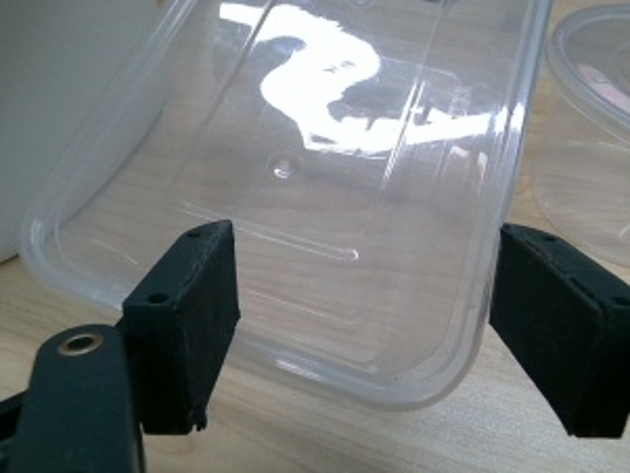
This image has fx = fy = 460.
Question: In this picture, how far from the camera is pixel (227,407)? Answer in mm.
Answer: Depth: 147 mm.

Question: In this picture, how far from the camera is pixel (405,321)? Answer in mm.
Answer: Depth: 170 mm.

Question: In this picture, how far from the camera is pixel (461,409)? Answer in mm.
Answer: Depth: 148 mm.

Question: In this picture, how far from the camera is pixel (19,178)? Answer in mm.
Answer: Depth: 169 mm.

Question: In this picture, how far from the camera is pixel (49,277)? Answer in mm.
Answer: Depth: 177 mm.

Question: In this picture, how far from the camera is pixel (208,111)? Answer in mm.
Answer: Depth: 246 mm.

